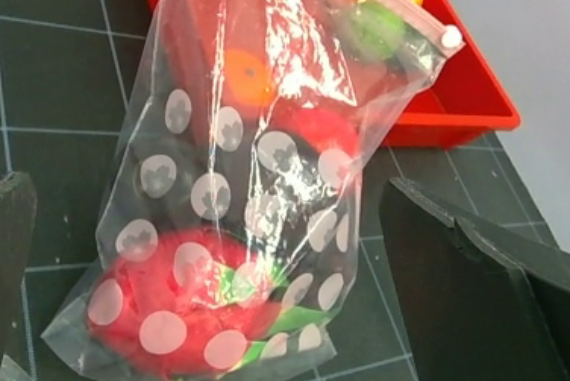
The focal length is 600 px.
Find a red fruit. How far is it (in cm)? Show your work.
Location: (164, 308)
Endpoints: (137, 366), (232, 238)
Size in the image = √((232 - 137)² + (366 - 238)²) = 159 px
Actual size ≈ 8.9 cm
Distance = focal length · actual size / size in the image = 600 · 8.9 / 159 = 33.6 cm
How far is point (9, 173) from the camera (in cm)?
41.6
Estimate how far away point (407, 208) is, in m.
0.131
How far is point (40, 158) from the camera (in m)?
0.434
